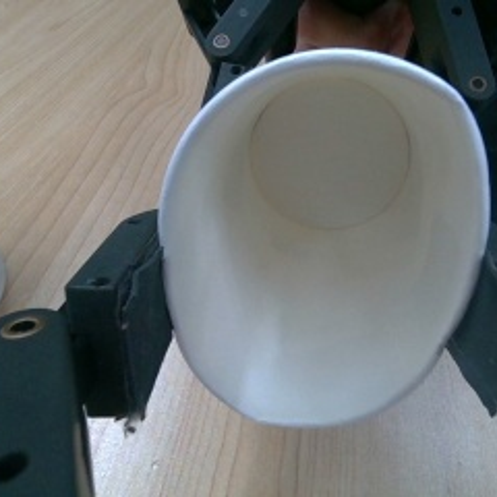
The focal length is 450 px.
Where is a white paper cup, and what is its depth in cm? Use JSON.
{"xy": [326, 201], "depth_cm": 13.9}
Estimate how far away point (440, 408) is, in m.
0.183
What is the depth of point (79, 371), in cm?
7.6
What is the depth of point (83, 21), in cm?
39.7
